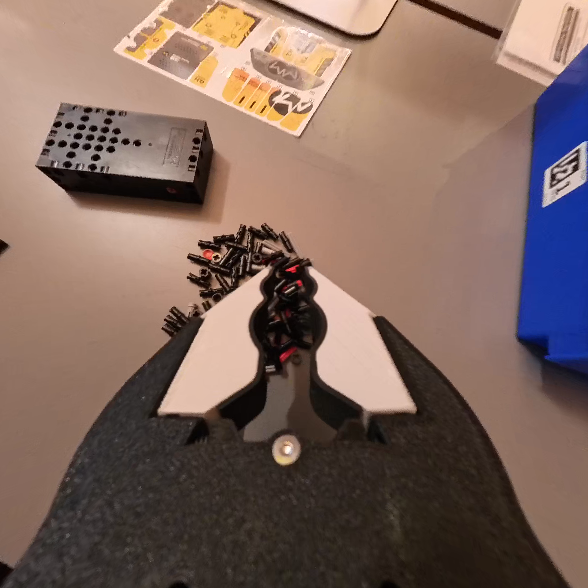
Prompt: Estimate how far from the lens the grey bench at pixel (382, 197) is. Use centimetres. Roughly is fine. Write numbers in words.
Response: twenty-one centimetres

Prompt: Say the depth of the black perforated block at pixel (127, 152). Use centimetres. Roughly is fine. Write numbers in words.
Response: seventeen centimetres

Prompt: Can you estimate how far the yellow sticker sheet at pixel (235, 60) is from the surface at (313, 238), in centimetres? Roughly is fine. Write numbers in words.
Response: twenty centimetres

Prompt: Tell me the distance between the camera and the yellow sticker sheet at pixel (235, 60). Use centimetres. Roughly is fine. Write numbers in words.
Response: twenty-four centimetres

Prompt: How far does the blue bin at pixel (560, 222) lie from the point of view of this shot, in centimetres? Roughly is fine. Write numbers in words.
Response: eighteen centimetres

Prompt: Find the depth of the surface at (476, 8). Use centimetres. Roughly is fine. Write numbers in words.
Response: twenty-nine centimetres

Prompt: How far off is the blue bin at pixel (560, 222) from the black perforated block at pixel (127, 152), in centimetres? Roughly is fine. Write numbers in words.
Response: thirty-two centimetres

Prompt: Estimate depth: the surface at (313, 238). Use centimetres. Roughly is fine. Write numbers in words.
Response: twenty centimetres

